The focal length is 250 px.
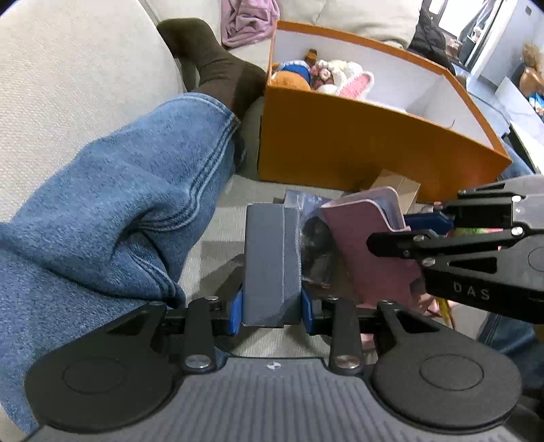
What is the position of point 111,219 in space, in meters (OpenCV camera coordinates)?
(-0.074, -0.004, 0.100)

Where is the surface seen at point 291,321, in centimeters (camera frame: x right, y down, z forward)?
(1.0, 5.1, 13.2)

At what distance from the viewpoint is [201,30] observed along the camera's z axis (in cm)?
29.3

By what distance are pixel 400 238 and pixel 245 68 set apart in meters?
0.339

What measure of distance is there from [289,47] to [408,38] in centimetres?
41.3

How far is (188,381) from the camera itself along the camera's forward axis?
50 millimetres

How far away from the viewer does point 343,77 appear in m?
0.281

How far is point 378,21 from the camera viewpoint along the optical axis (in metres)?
0.413

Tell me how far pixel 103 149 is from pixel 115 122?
11.5cm

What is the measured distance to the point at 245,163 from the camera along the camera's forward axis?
29.2 cm

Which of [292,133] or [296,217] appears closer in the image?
[296,217]

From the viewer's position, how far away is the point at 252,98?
344 millimetres

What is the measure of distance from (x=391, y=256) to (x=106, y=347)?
161 millimetres

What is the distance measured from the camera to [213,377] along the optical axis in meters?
0.052

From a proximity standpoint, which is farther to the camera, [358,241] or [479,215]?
[358,241]

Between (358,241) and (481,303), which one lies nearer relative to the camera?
(481,303)

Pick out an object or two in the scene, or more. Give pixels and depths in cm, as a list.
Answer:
- grey box [272,262]: 14.2 cm

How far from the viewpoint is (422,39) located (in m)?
0.502
